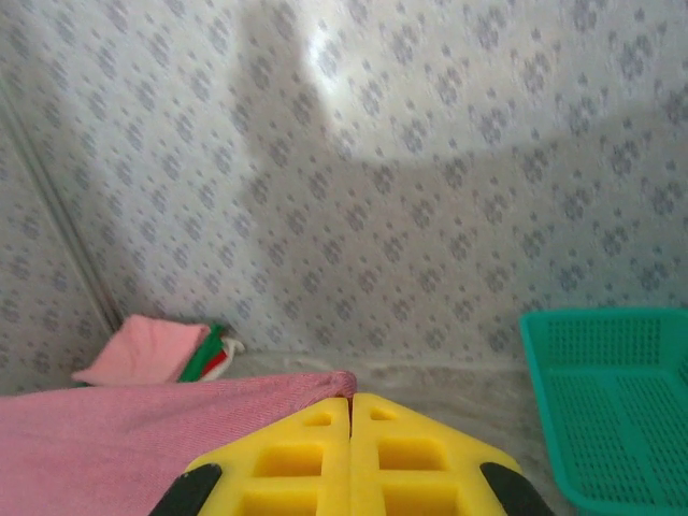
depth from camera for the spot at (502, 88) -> About 58.5 centimetres from the camera.
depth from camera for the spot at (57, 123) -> About 81.9 centimetres from the camera.
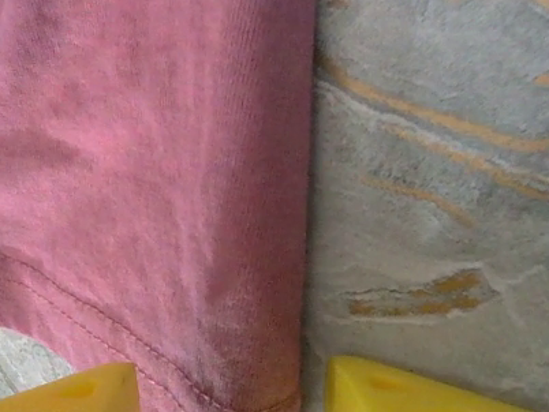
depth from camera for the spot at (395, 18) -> About 7.5 centimetres from the camera.
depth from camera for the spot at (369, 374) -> About 8.5 centimetres from the camera.
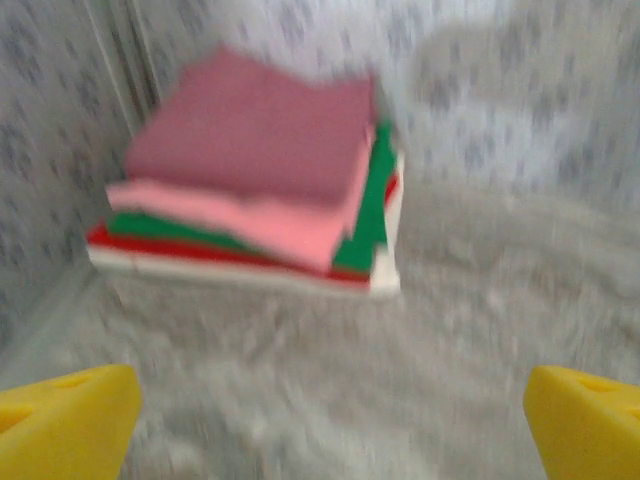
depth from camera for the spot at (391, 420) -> About 28.8 centimetres from the camera.
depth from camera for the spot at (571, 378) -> About 8.0 centimetres from the camera.
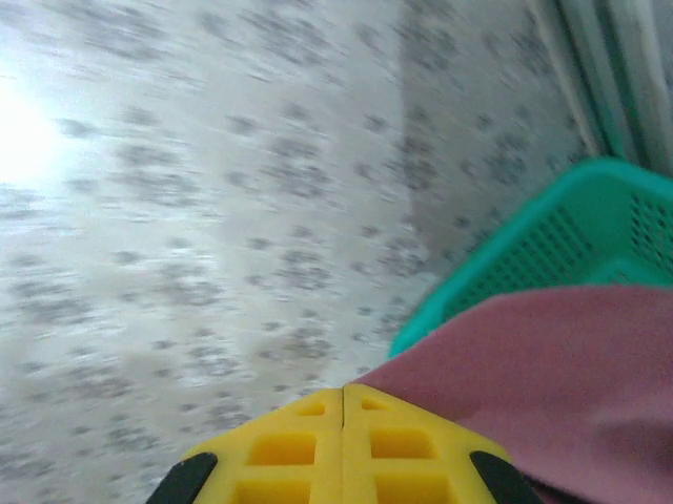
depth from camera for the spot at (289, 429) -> About 7.2 centimetres from the camera.
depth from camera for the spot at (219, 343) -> About 33.8 centimetres from the camera.
